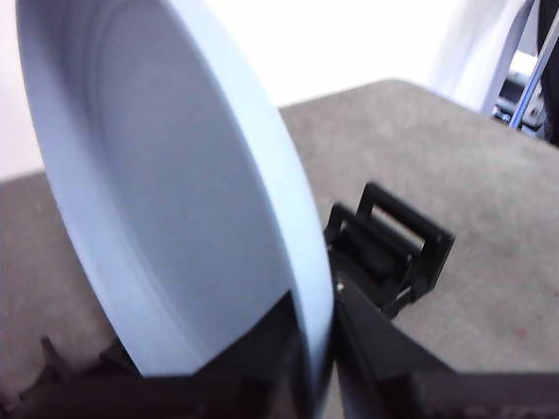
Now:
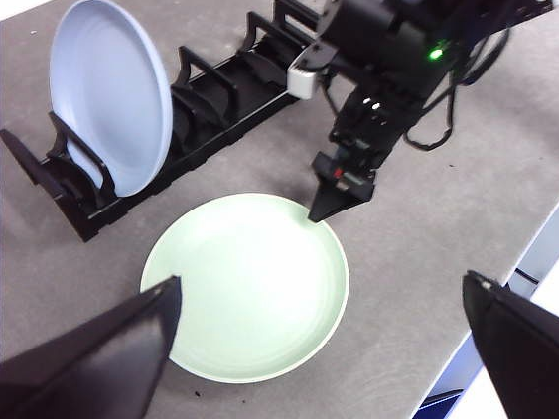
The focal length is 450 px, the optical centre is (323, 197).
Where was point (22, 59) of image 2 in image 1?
[33, 228]
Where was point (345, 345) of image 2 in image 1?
out of view
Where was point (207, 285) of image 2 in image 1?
out of view
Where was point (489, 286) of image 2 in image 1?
on the gripper
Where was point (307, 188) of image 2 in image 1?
out of view
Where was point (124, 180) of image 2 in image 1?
out of view
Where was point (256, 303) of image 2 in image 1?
out of view
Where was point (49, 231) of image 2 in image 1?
out of view
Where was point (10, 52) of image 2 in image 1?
[21, 217]
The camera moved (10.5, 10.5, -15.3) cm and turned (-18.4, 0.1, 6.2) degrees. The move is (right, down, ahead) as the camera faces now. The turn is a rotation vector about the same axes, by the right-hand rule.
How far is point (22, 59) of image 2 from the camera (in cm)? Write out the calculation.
Match in image 1: (33, 228)
Lens distortion: small
Corrected for the turn = (33, 228) rotated by (18.4, -0.1, -6.2) degrees = (24, 114)
Parallax in y = 114 - 59 = 55 px
Pixels from centre = 114 - 197 = -83 px
Depth = (focal length × move down - pixels from centre × move ahead) / parallax = (450 × 10.5 - (-83) × (-15.3)) / 55 = (4725 - 1269.9) / 55 = 3455.1 / 55 = 62.8 cm
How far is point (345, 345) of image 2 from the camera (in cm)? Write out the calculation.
Match in image 1: out of view, so can't triangulate
Depth by eye ≈ 43.7 cm
